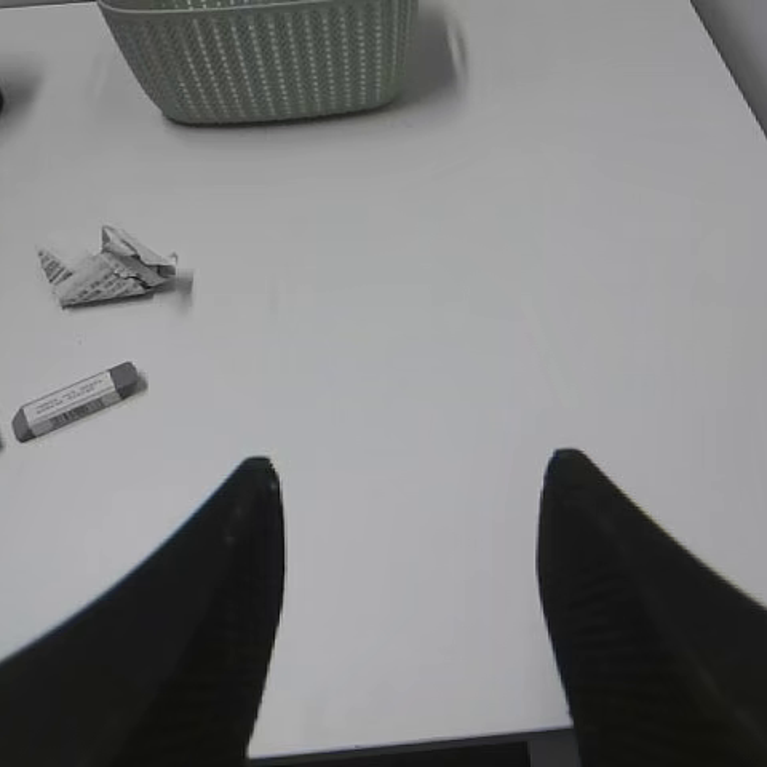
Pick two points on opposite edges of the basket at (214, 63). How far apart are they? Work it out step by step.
Actual size ≈ 17.6 cm
Edge pixels: (127, 62), (405, 62)
Size in the image = 405 − 127 = 278 px
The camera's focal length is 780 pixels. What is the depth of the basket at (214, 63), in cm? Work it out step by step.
Distance from the camera = focal length × actual size / size in the image = 780 × 17.6 / 278 = 49.4 cm
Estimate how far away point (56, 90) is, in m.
0.562
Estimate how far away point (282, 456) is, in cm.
37.8
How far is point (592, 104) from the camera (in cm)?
53.8
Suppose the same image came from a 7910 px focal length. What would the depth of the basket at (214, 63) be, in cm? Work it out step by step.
Distance from the camera = focal length × actual size / size in the image = 7910 × 17.6 / 278 = 500.8 cm
